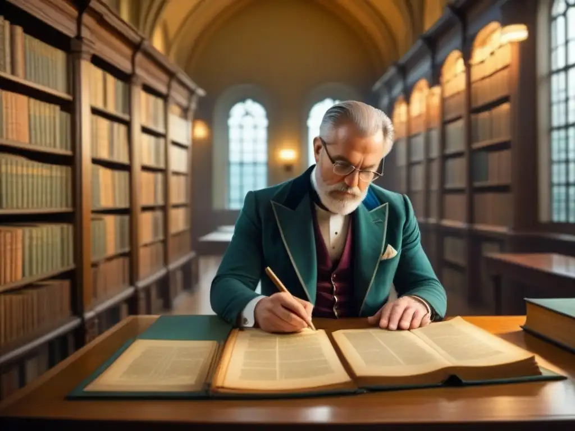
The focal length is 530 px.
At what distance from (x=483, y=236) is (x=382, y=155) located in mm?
4225

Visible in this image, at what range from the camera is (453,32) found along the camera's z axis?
5.94 meters

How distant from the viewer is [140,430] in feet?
2.88

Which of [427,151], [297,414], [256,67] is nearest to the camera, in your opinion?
[297,414]

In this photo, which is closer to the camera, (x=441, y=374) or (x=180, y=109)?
(x=441, y=374)

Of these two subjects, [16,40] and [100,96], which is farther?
[100,96]

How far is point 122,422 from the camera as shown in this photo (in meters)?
0.88

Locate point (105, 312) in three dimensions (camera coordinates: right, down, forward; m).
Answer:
(-1.63, 0.87, 4.75)

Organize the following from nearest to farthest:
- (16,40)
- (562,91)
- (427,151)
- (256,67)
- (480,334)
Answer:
(480,334)
(16,40)
(562,91)
(427,151)
(256,67)

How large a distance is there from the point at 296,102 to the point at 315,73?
2.04 feet

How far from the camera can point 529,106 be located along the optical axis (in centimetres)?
449

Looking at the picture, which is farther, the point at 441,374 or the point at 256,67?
the point at 256,67

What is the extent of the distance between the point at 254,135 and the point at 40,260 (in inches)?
275

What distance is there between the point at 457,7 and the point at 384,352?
205 inches

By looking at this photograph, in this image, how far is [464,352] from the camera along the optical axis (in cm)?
116

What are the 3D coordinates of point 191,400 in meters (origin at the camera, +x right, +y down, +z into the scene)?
(-0.17, 0.34, 0.96)

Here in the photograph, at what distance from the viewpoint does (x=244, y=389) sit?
975 mm

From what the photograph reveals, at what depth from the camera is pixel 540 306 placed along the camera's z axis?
4.58 ft

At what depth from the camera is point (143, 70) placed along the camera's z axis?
5484 mm

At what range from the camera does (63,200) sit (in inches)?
147

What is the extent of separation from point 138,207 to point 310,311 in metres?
4.13

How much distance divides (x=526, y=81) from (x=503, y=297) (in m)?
1.83

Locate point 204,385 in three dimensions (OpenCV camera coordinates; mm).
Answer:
(-158, 324, 1012)
